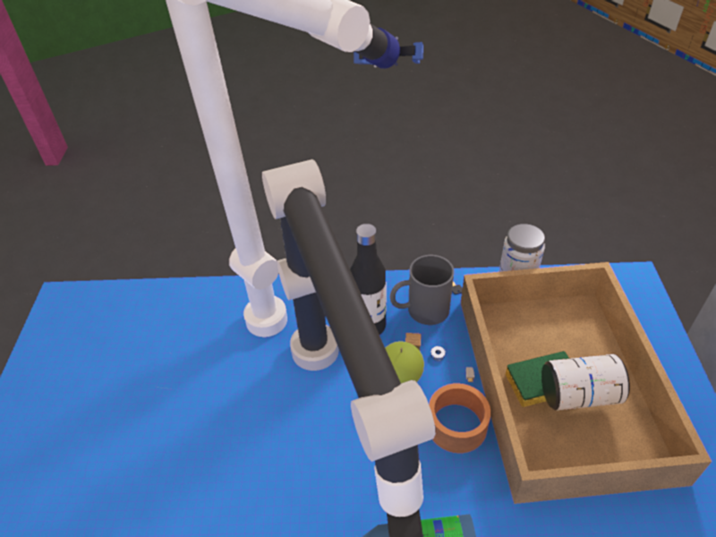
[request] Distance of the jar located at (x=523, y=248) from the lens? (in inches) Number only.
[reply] 42.1
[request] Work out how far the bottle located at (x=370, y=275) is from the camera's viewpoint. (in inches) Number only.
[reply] 38.7
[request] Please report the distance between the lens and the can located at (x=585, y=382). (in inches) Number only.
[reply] 35.4
